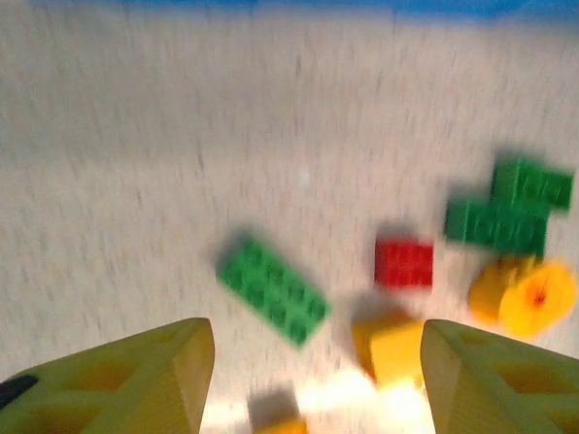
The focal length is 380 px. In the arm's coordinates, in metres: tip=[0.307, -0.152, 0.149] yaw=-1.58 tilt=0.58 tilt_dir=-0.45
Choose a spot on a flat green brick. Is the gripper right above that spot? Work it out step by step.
Flat green brick: at (274, 290)
Going straight down, the gripper lands at: (258, 271)
Error right in the image ~ 0.009 m
Error up in the image ~ -0.011 m
Image right, in the arm's axes = (cos(yaw), sin(yaw)) = (cos(-1.58), sin(-1.58)) = (-0.009, -1.000)
Image up, in the arm's axes = (-sin(yaw), cos(yaw)) = (1.000, -0.009)
Move = error right * image right + error up * image up = 0.009 * (-0.009, -1.000) + (-0.011) * (1.000, -0.009) = (-0.011, -0.009) m
New position = tip + move = (0.307, -0.152) + (-0.011, -0.009) = (0.296, -0.161) m
Length of the move = sqrt((-0.011)**2 + (-0.009)**2) = 0.014 m
Lined up (within 0.02 m)? 0.014 < 0.02, so yes
